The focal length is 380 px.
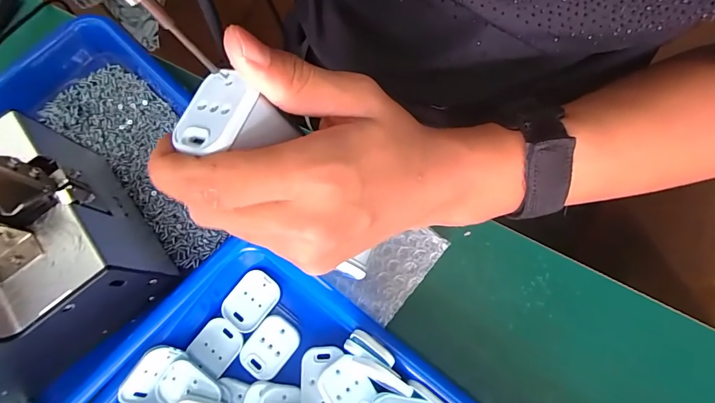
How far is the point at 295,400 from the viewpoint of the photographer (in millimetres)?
242

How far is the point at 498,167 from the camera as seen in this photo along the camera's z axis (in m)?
0.196

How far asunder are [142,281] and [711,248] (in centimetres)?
40.0

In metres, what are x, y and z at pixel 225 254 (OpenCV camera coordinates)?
(-0.087, 0.035, 0.253)

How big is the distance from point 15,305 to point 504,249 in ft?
0.960

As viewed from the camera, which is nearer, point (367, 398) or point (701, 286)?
point (367, 398)

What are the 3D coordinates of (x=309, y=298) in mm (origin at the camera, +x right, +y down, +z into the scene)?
(-33, 67, 266)

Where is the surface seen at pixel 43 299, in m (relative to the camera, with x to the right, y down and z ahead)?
(-0.158, 0.049, 0.193)

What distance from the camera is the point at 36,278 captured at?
198mm

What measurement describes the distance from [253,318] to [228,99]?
0.548 ft

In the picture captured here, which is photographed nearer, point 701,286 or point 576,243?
point 701,286

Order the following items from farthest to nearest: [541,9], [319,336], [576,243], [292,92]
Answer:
[576,243]
[319,336]
[541,9]
[292,92]

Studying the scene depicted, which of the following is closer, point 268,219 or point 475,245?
point 268,219

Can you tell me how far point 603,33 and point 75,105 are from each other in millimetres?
379

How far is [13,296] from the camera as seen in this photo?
19.5 centimetres

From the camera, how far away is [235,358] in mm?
257

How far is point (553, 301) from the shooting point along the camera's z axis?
0.262 m

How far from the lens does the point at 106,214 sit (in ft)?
0.781

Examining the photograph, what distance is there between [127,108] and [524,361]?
0.353 m

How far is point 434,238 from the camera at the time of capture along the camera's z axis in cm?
27.2

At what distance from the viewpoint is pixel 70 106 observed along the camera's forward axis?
1.050 ft

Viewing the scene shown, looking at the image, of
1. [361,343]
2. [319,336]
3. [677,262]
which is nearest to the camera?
[361,343]

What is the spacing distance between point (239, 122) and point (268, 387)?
7.09 inches
